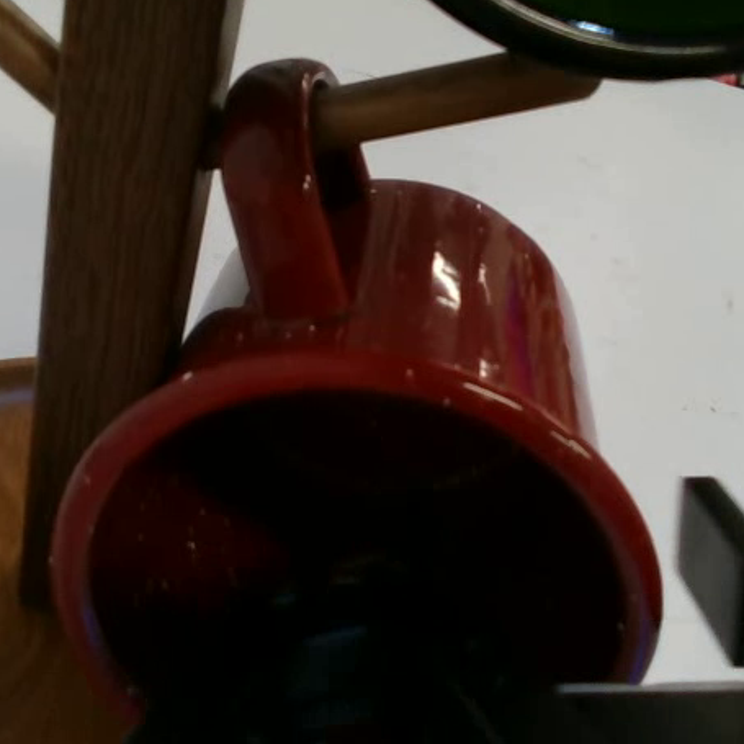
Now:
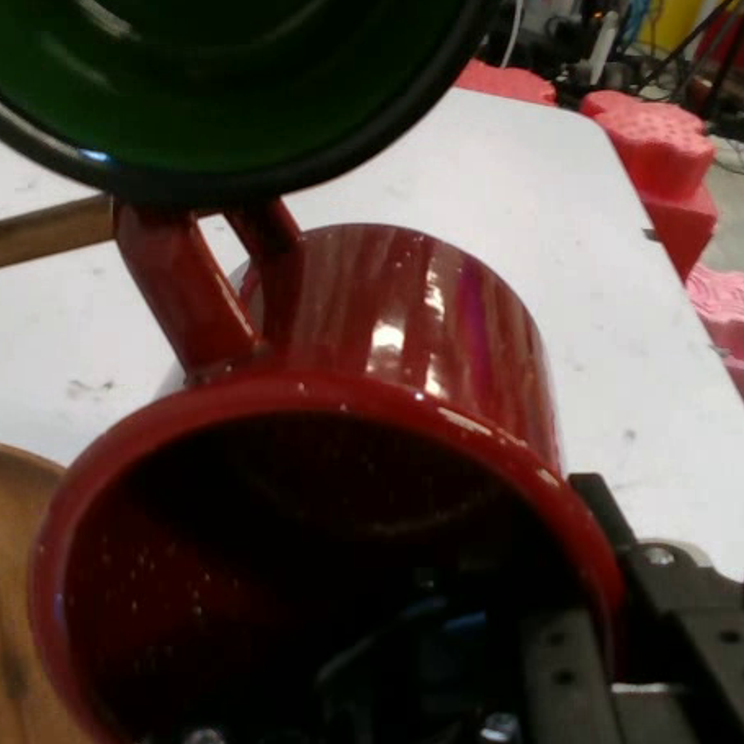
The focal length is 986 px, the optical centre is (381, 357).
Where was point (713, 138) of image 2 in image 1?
out of view
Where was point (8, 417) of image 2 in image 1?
hidden
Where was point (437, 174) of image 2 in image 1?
[628, 148]
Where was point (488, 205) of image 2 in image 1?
[684, 185]
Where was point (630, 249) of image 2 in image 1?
out of view
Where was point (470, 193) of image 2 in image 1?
[664, 171]
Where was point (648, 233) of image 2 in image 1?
out of view
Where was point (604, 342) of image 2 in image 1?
out of view
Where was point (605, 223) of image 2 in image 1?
out of view
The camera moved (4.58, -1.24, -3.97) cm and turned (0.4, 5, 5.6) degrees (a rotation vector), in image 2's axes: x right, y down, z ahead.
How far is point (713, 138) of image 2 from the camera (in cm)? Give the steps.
In image 1: out of view, so can't triangulate
Depth ≈ 258.2 cm
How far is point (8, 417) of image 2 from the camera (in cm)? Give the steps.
In image 1: hidden, so can't triangulate
Depth ≈ 37.5 cm
